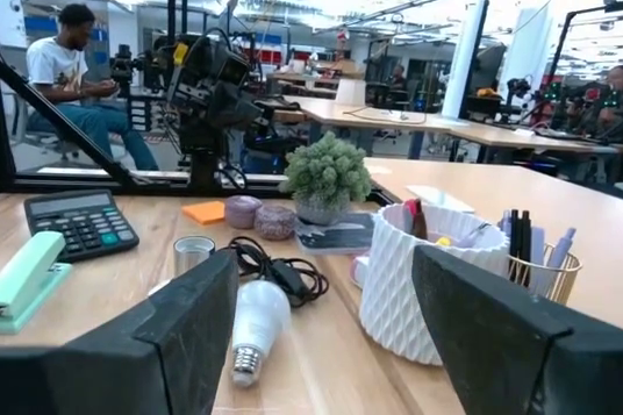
How far do I need to slide sideways to line up with the lightbulb located at column 263, row 308? Tell me briefly. About 3.3 centimeters left, I think.
How deep is the lightbulb located at column 263, row 308 relative to the fingertips, in the gripper's pointing direction? Tell me briefly. 18.8 centimeters.
